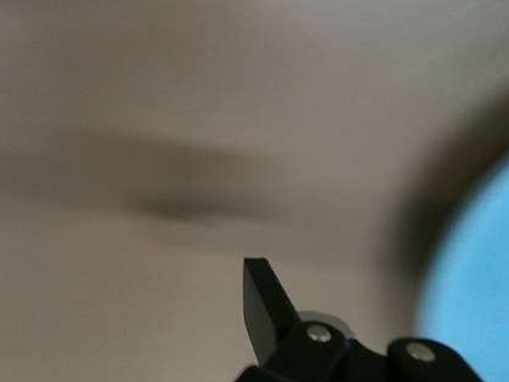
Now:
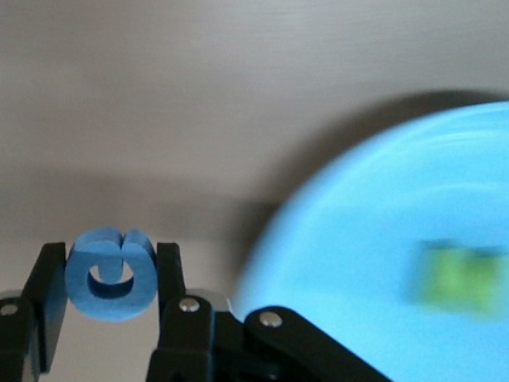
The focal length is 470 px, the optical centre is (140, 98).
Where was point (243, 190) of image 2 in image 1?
[445, 138]
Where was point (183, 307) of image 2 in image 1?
on the gripper
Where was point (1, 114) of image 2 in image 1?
[176, 47]
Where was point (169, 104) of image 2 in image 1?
[370, 39]
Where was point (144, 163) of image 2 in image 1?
[332, 105]
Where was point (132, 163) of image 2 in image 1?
[319, 105]
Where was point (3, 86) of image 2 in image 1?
[180, 16]
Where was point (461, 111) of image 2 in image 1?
out of view
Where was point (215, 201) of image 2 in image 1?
[410, 149]
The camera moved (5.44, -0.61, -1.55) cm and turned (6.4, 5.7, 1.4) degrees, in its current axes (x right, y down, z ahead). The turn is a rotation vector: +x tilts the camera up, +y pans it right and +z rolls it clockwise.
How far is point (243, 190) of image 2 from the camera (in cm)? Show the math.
In image 1: (445, 138)
Lens distortion: small
Without the rotation = (445, 138) rotated by (-6.4, -5.7, -1.4) degrees = (388, 181)
Parallax in x = 388 - 243 = 145 px
Pixels from centre = 388 - 140 = 248 px
Depth = (focal length * move right - pixels from centre * move ahead) / parallax = (470 * 5.44 - 248 * (-1.55)) / 145 = (2556.8 - (-384.4)) / 145 = 2941.2 / 145 = 20.3 cm
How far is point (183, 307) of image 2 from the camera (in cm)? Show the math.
In image 1: it moves with the camera, so can't triangulate
Depth by eye ~ 11.5 cm
